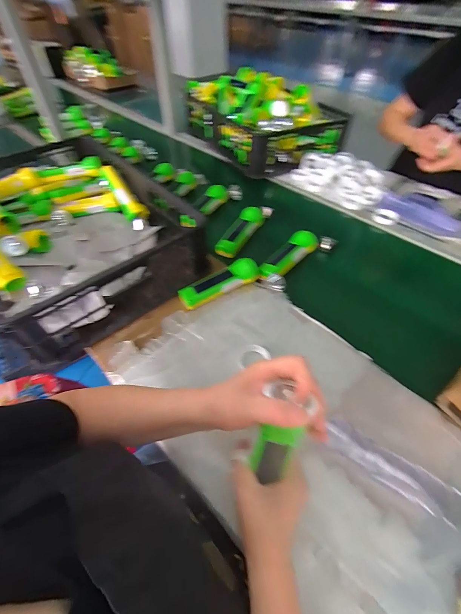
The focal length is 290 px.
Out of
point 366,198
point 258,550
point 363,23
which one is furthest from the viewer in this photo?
point 363,23

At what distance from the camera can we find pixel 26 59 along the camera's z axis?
66.5 cm

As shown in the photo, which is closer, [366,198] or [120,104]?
[366,198]

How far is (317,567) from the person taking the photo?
0.323 metres

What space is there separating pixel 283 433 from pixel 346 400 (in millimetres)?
203

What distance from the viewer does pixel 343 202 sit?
789 mm

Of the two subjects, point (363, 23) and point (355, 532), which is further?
point (363, 23)

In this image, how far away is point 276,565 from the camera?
0.277 m

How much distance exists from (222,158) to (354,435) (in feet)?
2.842

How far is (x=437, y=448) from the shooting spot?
15.62 inches

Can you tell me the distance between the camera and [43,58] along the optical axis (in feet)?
2.301

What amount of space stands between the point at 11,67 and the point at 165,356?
87.4cm

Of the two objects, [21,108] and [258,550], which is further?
[21,108]

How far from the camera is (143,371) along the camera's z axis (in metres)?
0.472

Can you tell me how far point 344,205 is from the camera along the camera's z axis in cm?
78.7

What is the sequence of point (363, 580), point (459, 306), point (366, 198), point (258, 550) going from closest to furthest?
point (258, 550), point (363, 580), point (459, 306), point (366, 198)

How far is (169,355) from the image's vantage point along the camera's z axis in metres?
0.494

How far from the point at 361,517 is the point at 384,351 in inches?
18.95

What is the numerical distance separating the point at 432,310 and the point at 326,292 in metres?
0.252

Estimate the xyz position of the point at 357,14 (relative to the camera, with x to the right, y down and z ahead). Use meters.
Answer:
(0.804, -1.857, 1.805)

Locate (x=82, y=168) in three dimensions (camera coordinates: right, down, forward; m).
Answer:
(-0.326, -0.306, 0.627)

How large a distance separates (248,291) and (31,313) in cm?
36.3

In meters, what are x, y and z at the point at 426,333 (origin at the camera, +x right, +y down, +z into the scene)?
(0.485, 0.065, 0.706)
